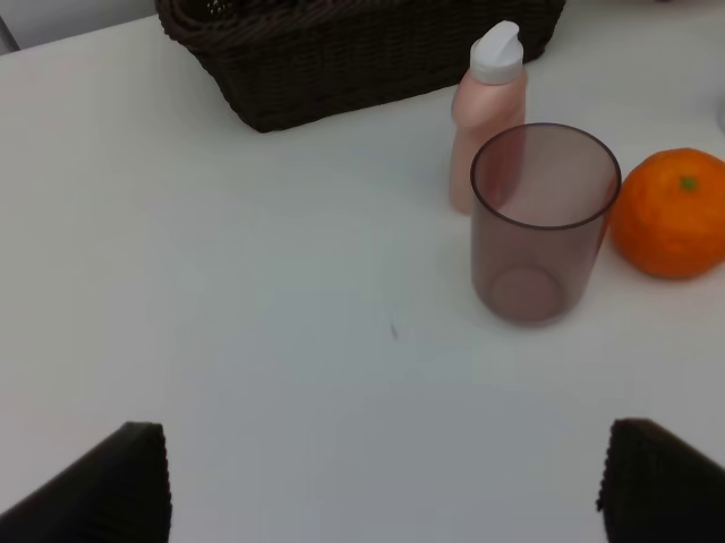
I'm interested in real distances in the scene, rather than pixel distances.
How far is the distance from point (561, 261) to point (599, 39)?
283mm

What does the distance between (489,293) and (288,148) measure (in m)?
0.19

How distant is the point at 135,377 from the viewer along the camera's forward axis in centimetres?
39.6

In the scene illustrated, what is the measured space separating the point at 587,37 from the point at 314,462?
1.288 feet

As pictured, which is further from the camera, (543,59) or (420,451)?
(543,59)

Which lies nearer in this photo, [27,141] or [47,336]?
[47,336]

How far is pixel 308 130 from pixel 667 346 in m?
0.28

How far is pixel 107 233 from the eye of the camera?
458 mm

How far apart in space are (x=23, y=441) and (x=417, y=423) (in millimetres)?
213

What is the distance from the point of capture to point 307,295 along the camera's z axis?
421 millimetres

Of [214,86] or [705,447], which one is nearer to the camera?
[705,447]

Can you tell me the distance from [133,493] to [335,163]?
0.40 metres

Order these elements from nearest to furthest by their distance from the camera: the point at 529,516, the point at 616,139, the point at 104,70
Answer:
the point at 529,516
the point at 616,139
the point at 104,70

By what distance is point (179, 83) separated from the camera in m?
0.54

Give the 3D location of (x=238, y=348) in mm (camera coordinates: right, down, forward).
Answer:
(-72, 48, 403)

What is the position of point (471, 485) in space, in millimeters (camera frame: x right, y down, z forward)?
(56, 110, 349)

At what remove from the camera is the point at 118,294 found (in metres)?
0.43

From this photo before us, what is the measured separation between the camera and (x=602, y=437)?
0.36 meters

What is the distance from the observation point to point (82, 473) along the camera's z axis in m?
0.09

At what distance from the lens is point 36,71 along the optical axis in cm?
56.3

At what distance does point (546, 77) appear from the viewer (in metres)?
0.52

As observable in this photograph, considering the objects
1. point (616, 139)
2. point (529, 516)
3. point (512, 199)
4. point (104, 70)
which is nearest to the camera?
point (529, 516)

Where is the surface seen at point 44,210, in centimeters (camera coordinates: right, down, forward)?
(-21.5, -3.8, 47.2)
